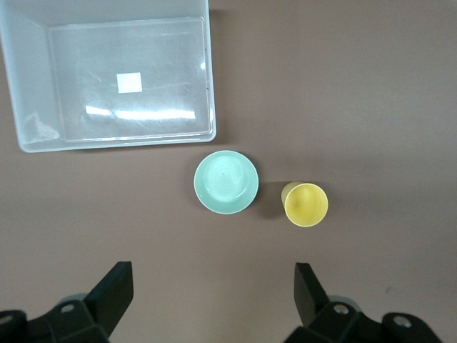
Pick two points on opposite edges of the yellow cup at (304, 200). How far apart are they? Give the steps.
Physical size: about 8.3 cm
Endpoints: (304, 183), (304, 226)
Apparent size = 226 - 183 = 43 px
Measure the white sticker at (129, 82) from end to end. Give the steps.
Physical size: about 4.5 cm
Endpoints: (117, 83), (140, 82)
Apparent size = sqrt((140 - 117)^2 + (83 - 82)^2) = 23 px
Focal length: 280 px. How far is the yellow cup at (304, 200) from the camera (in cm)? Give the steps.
Distance = focal length * physical size / apparent size = 280 * 8.3 / 43 = 54.0 cm
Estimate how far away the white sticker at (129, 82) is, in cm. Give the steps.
Distance = focal length * physical size / apparent size = 280 * 4.5 / 23 = 54.8 cm
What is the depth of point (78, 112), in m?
0.534
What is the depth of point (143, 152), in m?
0.546
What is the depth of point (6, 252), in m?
0.570
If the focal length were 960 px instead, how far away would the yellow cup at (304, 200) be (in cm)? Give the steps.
Distance = focal length * physical size / apparent size = 960 * 8.3 / 43 = 185.3 cm
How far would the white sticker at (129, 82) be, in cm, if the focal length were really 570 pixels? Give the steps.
Distance = focal length * physical size / apparent size = 570 * 4.5 / 23 = 111.5 cm
